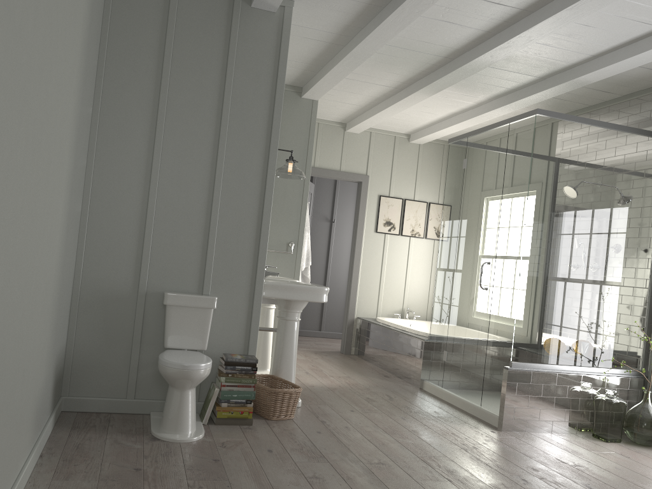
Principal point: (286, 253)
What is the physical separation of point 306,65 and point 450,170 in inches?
64.1

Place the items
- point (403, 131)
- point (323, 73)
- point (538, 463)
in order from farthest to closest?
point (403, 131), point (323, 73), point (538, 463)

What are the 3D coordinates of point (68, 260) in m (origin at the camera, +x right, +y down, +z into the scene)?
(-1.20, 0.04, 3.09)

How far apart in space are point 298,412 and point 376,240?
11.1ft

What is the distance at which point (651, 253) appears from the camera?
14.4ft

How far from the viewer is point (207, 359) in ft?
10.8

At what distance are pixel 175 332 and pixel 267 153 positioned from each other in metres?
1.30

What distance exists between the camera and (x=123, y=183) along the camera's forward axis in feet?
11.5

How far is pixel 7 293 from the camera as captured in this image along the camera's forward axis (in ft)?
5.66

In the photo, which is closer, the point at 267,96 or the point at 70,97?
the point at 70,97

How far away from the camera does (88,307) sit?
346cm

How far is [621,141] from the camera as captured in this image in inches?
170

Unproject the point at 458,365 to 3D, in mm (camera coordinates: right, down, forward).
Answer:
(1451, 952, 4764)

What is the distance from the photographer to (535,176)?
4.13m

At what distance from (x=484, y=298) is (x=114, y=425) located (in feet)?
9.62

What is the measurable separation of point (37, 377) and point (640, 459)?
12.3 ft

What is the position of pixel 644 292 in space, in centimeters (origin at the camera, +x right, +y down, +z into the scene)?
(279, 31, 439)

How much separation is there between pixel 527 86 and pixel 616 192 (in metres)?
1.21

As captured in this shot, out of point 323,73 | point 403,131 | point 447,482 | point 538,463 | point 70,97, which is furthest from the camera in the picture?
point 403,131

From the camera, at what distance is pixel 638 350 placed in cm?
439

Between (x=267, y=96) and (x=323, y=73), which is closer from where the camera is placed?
(x=267, y=96)

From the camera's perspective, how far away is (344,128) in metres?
6.80

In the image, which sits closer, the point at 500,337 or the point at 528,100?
the point at 500,337
